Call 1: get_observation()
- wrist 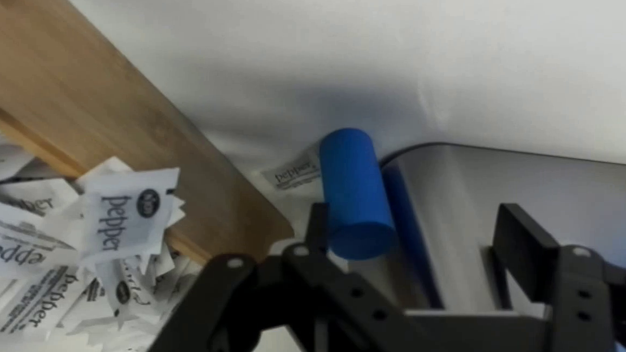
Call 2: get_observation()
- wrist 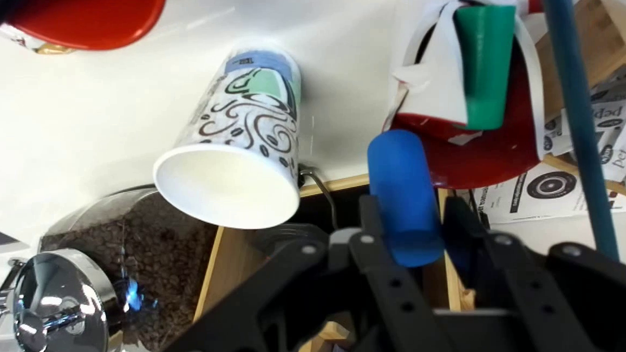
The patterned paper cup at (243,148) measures 0.072 m across.
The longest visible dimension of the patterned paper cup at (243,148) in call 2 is 0.121 m.
